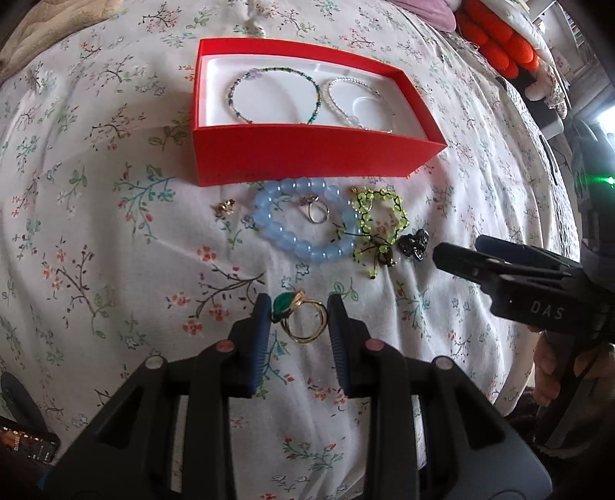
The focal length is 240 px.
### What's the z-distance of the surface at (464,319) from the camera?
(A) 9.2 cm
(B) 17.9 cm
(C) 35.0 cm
B

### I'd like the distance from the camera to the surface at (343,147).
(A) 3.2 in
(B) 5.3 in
B

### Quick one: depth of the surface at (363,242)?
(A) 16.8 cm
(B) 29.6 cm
A

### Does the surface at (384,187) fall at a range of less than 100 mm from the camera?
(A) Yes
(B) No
B

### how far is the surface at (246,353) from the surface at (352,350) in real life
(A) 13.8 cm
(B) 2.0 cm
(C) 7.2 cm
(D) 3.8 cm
D

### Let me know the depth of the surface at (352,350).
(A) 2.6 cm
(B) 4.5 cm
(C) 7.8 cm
C

